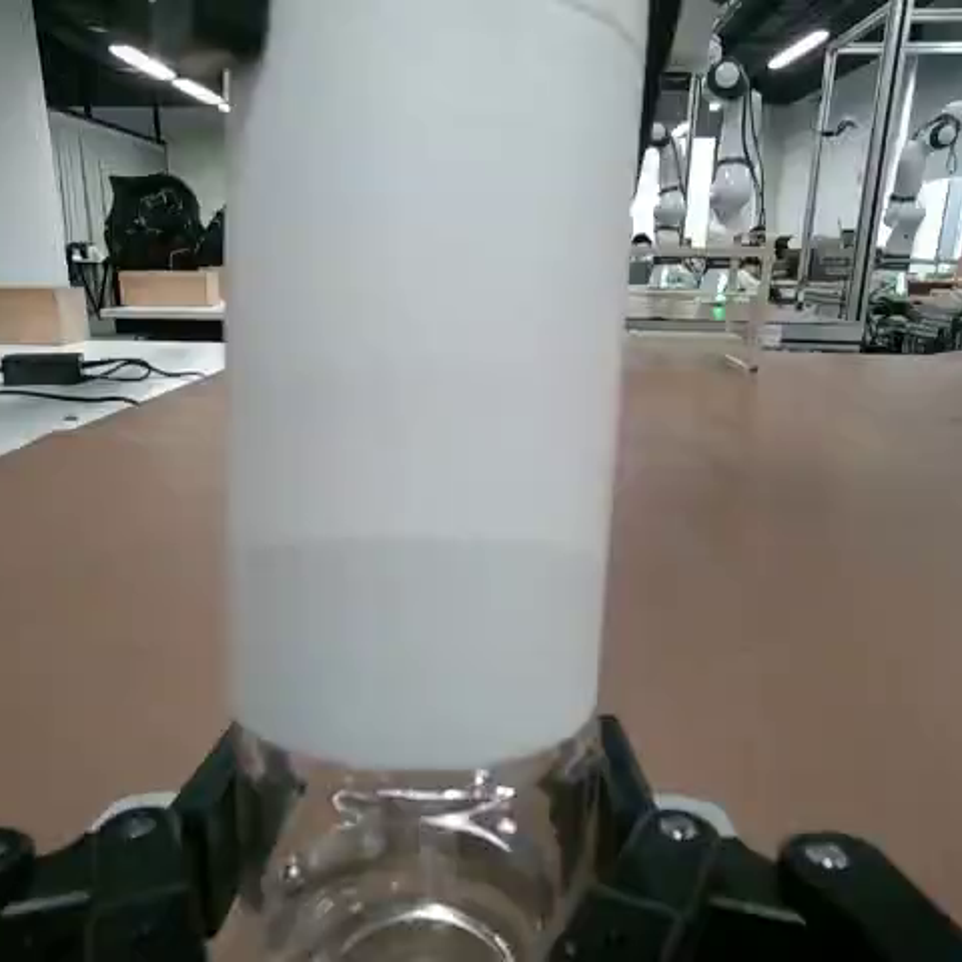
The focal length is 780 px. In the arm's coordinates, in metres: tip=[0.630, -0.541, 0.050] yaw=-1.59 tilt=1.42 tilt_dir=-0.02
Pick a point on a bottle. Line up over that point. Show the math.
Bottle: at (421, 425)
Where the gripper would land: (434, 945)
Error right in the image ≈ 0.003 m
Error up in the image ≈ -0.052 m, after correcting for the viewing angle (in raw pixels, the point is above the landing spot)
Image right, in the arm's axes = (cos(yaw), sin(yaw)) = (cos(-1.59), sin(-1.59)) = (-0.019, -1.000)
Image up, in the arm's axes = (-sin(yaw), cos(yaw)) = (1.000, -0.019)
Move = error right × image right + error up × image up = 0.003 × (-0.019, -1.000) + (-0.052) × (1.000, -0.019) = (-0.052, -0.002) m
Target = tip + move = (0.630, -0.541) + (-0.052, -0.002) = (0.578, -0.543) m
Distance to move = √((-0.052)² + (-0.002)²) = 0.052 m
Lined up before the move (within 0.02 m)? 0.052 ≥ 0.02, so no
